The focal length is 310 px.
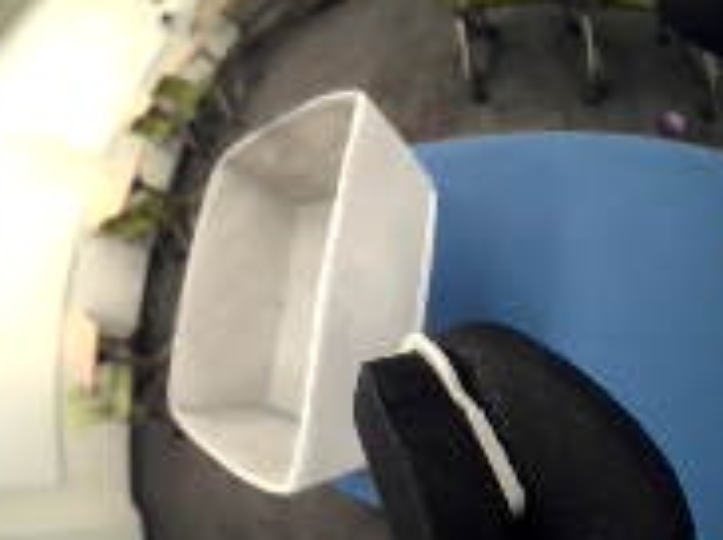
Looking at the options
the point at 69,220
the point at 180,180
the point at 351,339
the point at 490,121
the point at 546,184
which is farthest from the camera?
the point at 180,180

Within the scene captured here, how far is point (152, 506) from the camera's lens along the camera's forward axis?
190.3 centimetres

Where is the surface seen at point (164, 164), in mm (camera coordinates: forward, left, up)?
(2750, 1987, 1170)

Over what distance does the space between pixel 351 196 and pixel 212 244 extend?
233 millimetres

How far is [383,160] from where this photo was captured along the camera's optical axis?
280 mm

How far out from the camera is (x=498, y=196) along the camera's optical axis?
1.160 ft

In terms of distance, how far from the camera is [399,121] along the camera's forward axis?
158.1 centimetres

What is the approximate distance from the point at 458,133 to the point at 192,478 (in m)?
2.729

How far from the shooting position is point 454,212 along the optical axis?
0.377 m

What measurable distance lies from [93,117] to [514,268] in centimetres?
364.5

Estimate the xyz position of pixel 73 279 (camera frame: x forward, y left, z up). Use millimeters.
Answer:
(2014, 2536, 0)

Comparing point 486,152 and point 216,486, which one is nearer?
point 486,152

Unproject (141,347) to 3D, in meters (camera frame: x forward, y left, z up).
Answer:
(2.376, 2.067, -0.691)

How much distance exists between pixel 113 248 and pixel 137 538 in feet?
9.996

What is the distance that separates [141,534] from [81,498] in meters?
0.738

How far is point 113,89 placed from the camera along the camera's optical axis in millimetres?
2290

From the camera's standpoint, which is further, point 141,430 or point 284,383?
point 141,430

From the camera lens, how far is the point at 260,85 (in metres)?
2.547

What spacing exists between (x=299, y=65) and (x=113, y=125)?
1950 millimetres

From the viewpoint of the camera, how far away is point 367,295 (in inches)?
10.03

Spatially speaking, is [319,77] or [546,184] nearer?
[546,184]

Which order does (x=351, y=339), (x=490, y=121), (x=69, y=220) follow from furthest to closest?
(x=69, y=220) → (x=490, y=121) → (x=351, y=339)

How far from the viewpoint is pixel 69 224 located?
203.0 cm
